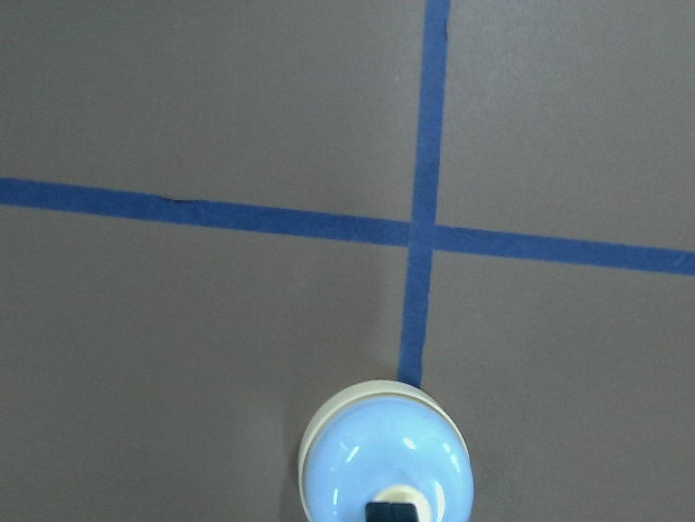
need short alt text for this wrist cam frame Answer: Round light blue object on a taped grey surface
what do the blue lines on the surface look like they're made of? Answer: They look like strips of blue adhesive tape, similar to painter's tape.
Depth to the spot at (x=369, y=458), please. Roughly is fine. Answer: about 16 cm
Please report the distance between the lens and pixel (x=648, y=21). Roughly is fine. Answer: about 21 cm
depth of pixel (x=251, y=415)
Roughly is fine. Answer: about 19 cm
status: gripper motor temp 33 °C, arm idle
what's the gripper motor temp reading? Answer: 33 °C
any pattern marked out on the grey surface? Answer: Yes, two blue strips cross each other to form a plus-like shape.
